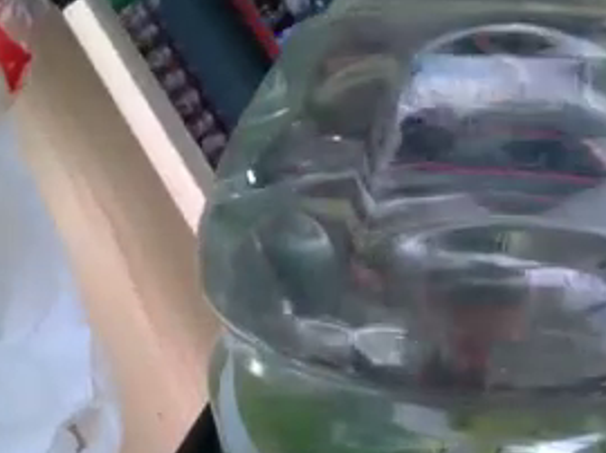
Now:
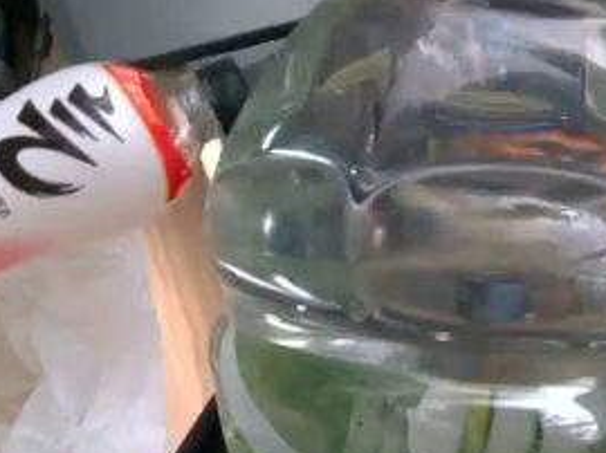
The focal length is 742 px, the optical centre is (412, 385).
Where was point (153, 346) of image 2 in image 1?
[56, 247]
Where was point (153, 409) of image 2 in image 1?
[74, 310]
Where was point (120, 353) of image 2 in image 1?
[21, 260]
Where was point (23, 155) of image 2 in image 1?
out of view
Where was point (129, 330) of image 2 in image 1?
[25, 235]
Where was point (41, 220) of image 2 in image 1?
out of view
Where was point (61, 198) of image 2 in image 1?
out of view
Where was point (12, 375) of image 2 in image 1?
out of view
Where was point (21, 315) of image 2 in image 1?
out of view
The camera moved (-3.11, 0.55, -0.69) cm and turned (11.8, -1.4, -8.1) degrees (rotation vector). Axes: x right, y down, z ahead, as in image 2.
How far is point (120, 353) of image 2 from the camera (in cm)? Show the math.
Match in image 1: (21, 260)
Lens distortion: small
With the camera's turn undone = (21, 260) rotated by (-11.8, 1.4, 8.1) degrees = (62, 363)
Shift in x = 62 - 120 = -58 px
Pixels from centre = 62 - 412 = -350 px
Depth = (focal length * move right - pixels from centre * move ahead) / shift = (742 * (-3.11) - (-350) * (-0.69)) / (-58) = (-2307.62 - 241.5) / (-58) = -2549.12 / (-58) = 44.0 cm
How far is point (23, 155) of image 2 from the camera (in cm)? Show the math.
Match in image 1: out of view, so can't triangulate
Estimated depth ≈ 28.1 cm
